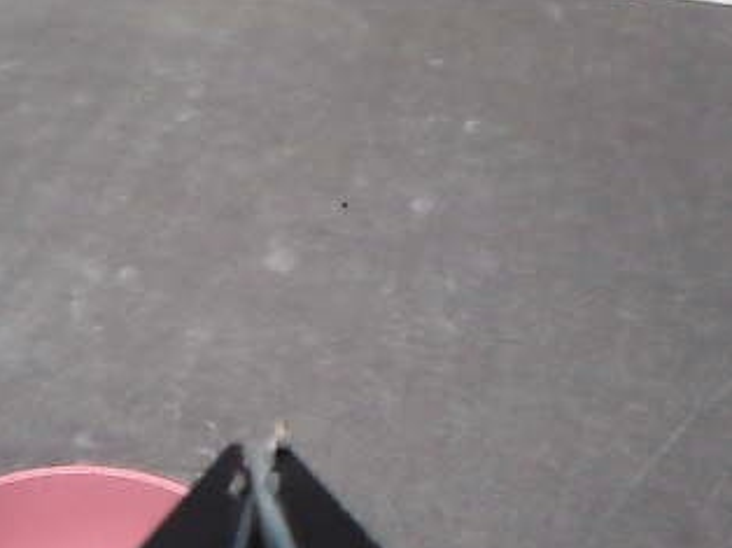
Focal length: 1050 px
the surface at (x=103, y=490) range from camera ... 0.329 m
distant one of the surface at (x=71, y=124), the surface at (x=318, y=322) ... The surface at (x=71, y=124)
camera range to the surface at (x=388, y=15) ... 0.714 m
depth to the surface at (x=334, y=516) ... 0.107 m
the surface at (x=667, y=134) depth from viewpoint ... 0.624 m
